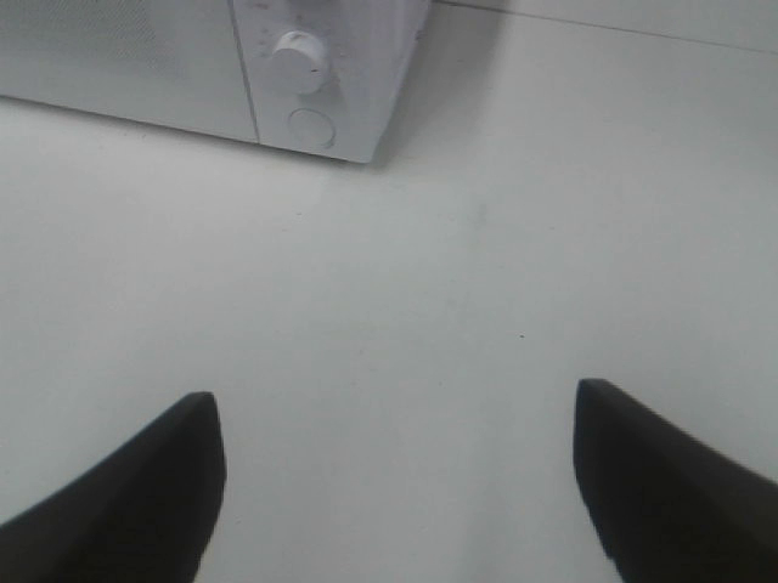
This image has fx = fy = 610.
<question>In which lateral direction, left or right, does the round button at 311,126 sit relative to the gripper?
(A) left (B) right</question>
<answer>A</answer>
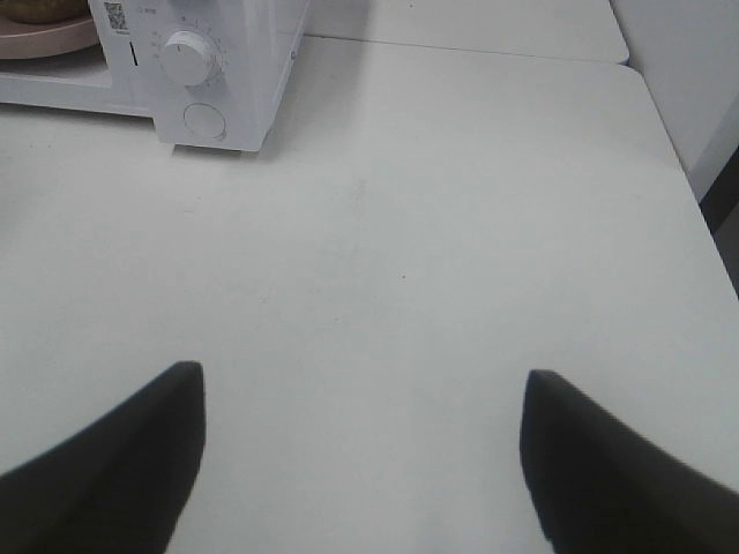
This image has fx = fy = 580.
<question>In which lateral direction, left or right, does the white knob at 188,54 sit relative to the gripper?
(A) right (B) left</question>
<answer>B</answer>
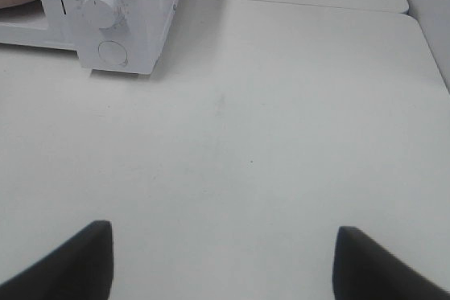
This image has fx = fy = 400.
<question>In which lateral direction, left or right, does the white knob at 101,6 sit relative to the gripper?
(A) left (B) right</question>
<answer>A</answer>
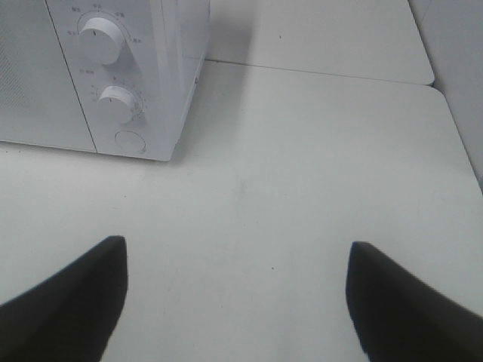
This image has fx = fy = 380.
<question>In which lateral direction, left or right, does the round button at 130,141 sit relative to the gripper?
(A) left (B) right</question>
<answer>A</answer>
